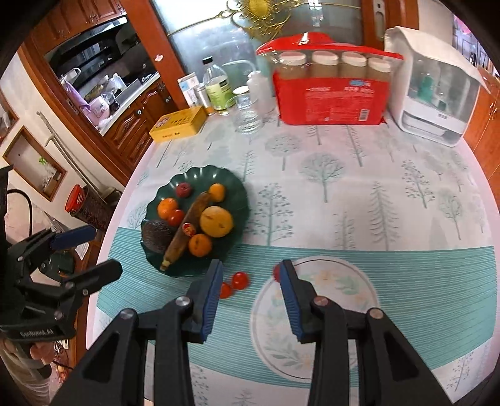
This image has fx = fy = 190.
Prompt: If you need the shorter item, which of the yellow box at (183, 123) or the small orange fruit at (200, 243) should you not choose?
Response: the yellow box

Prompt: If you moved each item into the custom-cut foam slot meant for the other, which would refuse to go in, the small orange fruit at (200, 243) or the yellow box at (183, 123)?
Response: the yellow box

